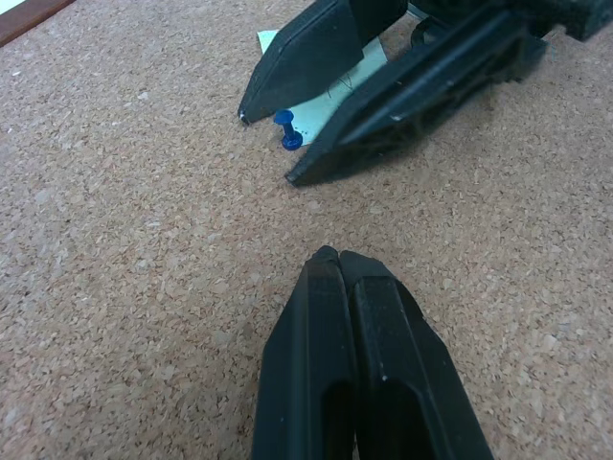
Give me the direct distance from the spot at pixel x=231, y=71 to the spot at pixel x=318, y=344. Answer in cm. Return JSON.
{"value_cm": 13.0}
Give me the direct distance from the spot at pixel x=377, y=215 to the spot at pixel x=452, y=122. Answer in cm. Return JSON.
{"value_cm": 5.2}
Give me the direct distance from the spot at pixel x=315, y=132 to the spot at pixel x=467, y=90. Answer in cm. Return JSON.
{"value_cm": 5.1}
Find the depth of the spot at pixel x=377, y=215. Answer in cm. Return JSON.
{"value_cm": 11.6}
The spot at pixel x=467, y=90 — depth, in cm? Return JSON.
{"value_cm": 10.7}
